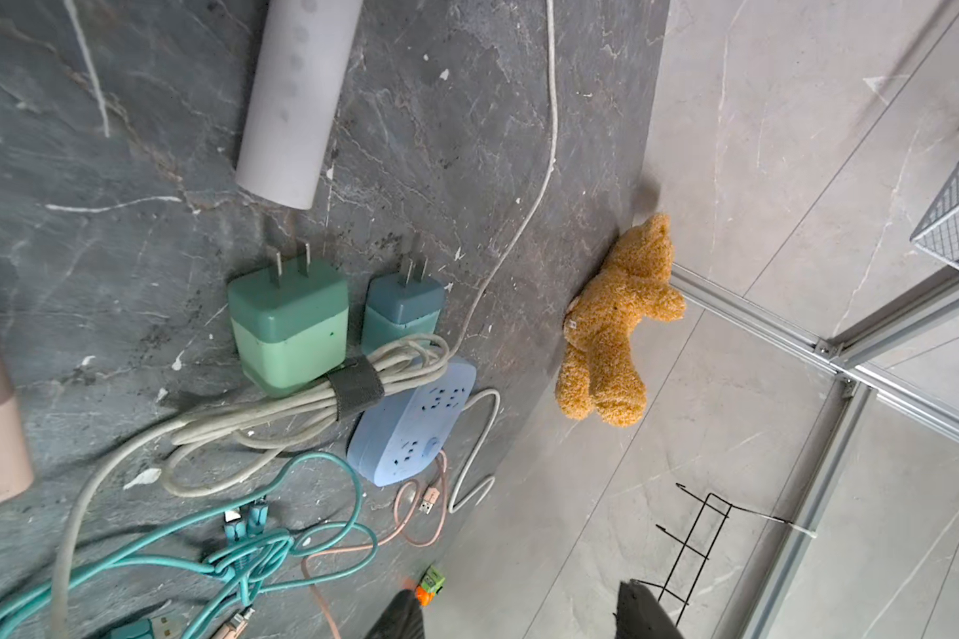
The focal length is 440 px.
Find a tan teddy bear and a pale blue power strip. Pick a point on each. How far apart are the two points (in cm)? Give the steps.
Tan teddy bear: pixel (629, 293), depth ≈ 62.0 cm
Pale blue power strip: pixel (407, 424), depth ≈ 30.1 cm
Difference in the image plane ≈ 26.7 cm
Depth difference = 62.0 - 30.1 = 31.9 cm
Total distance = √(difference in the image plane² + depth difference²) = √(26.7² + 31.9²) = 41.6 cm
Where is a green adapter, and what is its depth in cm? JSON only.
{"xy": [289, 304], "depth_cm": 17.2}
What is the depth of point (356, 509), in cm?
33.0
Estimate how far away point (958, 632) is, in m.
0.662
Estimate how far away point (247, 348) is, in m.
0.180
